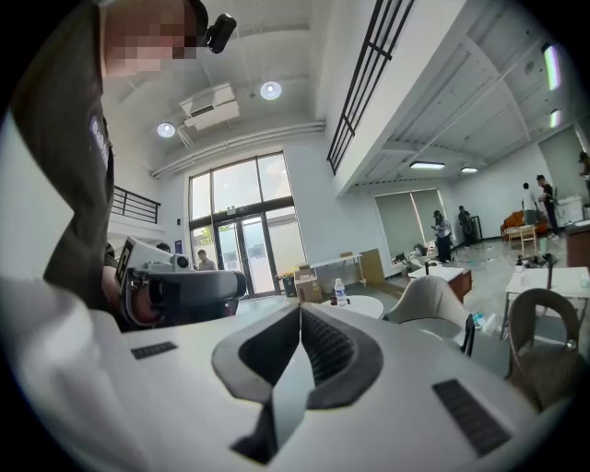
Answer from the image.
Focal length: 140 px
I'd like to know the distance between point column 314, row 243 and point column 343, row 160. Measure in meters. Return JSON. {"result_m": 2.057}
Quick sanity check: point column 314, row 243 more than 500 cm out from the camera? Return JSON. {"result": false}
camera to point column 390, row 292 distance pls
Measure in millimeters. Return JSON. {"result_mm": 2394}
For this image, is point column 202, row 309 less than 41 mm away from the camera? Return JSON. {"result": false}
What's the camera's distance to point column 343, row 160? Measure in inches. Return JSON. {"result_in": 105.6}
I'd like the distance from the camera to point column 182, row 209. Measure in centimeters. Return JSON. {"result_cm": 358.6}
